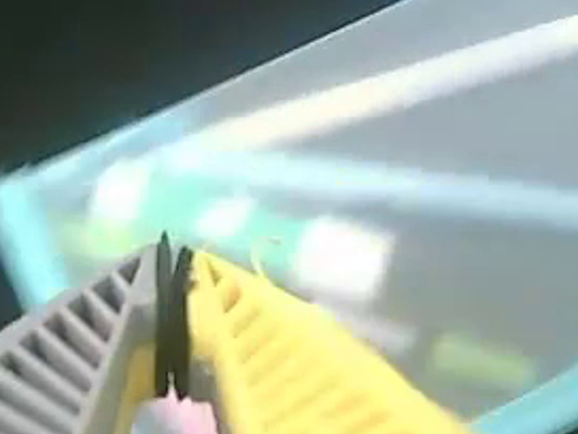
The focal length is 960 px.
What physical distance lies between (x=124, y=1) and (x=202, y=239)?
0.308 ft

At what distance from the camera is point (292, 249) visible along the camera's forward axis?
0.923ft

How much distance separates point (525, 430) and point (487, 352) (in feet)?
0.071

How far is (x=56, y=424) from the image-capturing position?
9.9cm

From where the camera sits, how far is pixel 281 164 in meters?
0.293

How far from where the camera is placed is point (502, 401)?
0.260 m

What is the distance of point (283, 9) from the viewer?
0.318m

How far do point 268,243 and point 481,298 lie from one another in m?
0.061

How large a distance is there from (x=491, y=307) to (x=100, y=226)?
0.115 metres

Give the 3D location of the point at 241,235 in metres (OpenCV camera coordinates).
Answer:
(-0.014, 0.005, 0.285)

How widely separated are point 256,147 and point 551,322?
0.099 meters

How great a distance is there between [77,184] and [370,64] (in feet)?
0.326

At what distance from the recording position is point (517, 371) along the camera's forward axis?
0.263 meters

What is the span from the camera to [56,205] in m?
0.292

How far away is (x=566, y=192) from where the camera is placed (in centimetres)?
28.3

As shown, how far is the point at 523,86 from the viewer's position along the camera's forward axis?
0.299 meters

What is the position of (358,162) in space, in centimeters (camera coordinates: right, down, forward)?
(2.1, -1.6, 29.2)

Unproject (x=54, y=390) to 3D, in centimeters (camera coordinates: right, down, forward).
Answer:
(-2.5, 1.8, 10.4)
